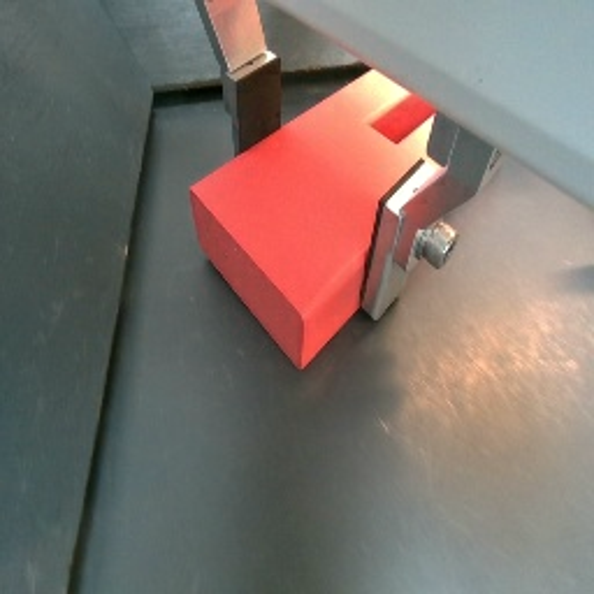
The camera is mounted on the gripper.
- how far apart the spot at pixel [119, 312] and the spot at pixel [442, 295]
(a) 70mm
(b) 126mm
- b
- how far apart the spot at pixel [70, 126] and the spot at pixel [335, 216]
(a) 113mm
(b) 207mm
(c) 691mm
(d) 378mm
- a
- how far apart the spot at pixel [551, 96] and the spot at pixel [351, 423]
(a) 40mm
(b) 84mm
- b
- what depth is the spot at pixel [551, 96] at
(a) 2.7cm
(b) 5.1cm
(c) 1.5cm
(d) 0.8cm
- b
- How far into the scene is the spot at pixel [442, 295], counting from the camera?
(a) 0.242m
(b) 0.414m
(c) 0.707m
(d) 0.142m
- d
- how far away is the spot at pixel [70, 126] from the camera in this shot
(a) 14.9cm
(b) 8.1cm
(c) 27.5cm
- a
